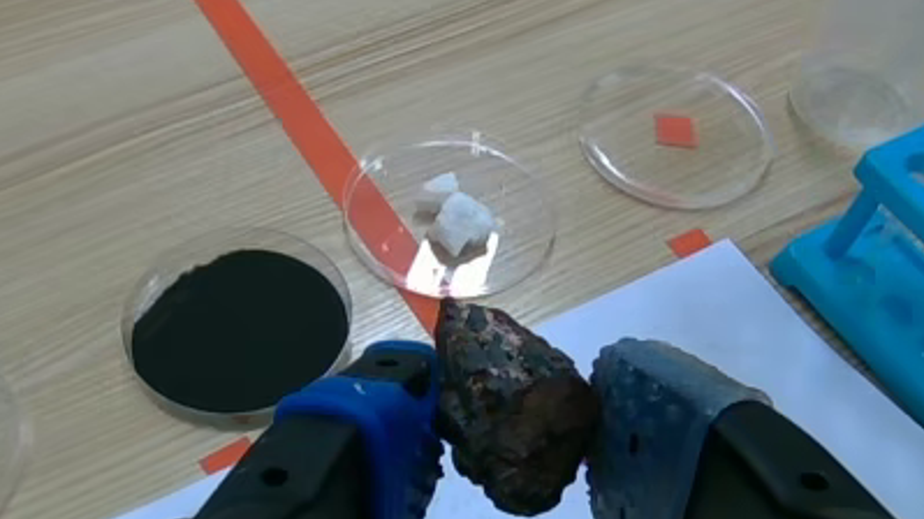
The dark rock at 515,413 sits 13 centimeters from the camera.
